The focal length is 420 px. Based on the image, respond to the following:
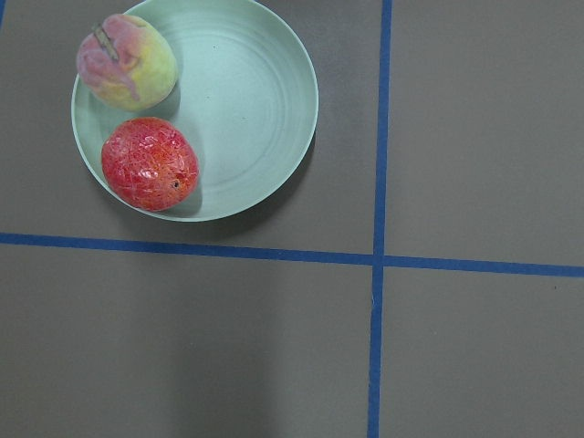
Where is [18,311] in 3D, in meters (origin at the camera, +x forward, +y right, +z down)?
(0.392, -0.256, 0.088)

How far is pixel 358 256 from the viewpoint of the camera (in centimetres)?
40.0

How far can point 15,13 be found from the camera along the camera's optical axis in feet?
1.429

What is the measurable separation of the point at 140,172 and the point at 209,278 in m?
0.121

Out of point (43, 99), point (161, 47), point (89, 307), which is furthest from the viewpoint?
point (43, 99)

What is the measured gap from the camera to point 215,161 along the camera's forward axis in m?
0.408

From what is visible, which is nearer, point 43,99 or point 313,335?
point 313,335

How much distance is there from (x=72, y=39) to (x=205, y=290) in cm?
29.1

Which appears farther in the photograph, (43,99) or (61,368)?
(43,99)

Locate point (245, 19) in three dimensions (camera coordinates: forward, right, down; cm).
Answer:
(41.9, -4.7, -19.7)

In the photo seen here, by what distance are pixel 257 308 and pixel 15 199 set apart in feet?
0.845

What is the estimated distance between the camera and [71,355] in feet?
1.268

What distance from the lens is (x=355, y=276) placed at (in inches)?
15.63

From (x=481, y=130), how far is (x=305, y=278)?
0.228m

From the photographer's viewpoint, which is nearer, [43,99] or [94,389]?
[94,389]

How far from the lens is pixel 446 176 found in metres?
0.411

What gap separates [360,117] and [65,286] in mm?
327

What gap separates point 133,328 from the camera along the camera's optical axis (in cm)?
39.0

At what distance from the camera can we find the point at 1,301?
39.3 centimetres

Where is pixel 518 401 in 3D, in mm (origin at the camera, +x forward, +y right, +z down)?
(381, 206, 168)

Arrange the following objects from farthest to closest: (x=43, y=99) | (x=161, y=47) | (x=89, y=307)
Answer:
(x=43, y=99) → (x=89, y=307) → (x=161, y=47)

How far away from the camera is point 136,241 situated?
1.317ft

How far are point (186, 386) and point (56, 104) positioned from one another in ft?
0.996
